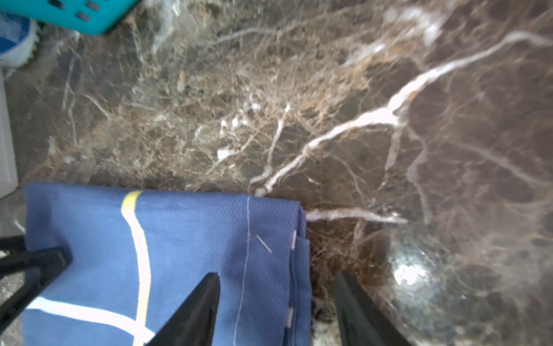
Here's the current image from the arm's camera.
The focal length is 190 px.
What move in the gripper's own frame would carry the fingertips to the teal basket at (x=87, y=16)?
0.128 m left, then 0.118 m up, then 0.098 m forward
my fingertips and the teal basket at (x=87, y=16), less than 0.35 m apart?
yes
